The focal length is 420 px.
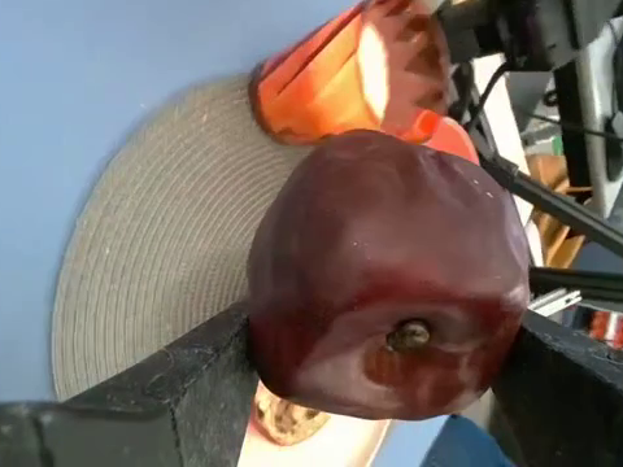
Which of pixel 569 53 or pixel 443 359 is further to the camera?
pixel 569 53

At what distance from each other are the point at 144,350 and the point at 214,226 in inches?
3.49

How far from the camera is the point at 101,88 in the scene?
0.240 metres

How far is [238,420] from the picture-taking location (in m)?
0.081

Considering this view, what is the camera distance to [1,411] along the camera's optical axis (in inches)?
1.42

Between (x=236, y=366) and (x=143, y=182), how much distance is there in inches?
7.98

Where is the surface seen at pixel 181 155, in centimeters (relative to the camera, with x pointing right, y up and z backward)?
(-8.1, 4.9, -26.9)

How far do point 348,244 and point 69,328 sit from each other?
0.217m

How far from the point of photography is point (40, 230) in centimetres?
22.4

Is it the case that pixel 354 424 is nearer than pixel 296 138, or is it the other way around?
pixel 296 138

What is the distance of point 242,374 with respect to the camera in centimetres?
8.3

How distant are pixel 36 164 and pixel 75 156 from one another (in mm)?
19

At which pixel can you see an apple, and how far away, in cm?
[392,271], 7.0 cm

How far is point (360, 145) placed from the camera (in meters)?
0.084

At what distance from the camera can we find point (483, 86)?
1.711 ft

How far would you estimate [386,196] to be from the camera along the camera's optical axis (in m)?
0.075

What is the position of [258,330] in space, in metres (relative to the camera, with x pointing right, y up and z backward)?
(-0.010, -0.019, -0.085)

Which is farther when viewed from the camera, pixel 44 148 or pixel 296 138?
pixel 296 138
